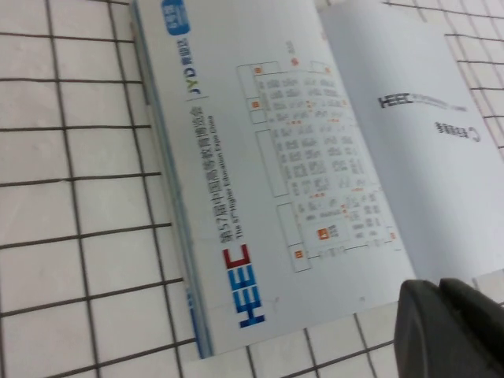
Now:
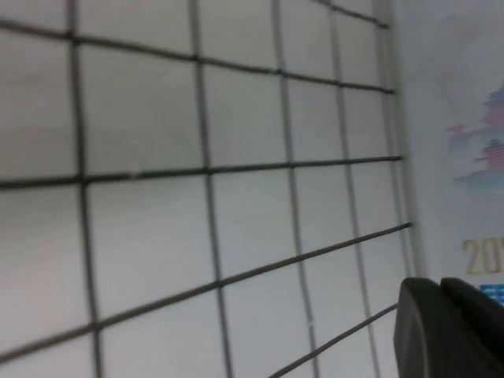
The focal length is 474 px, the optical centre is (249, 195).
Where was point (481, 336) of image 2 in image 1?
on the gripper
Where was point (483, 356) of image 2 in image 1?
on the gripper
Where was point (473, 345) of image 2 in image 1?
on the gripper
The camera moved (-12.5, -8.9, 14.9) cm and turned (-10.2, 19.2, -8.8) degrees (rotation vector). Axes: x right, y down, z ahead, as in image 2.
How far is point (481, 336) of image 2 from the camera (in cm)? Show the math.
In image 1: it moves with the camera, so can't triangulate
Depth ≈ 8.8 cm
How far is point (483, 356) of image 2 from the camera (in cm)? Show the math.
In image 1: it moves with the camera, so can't triangulate
Depth ≈ 7.8 cm
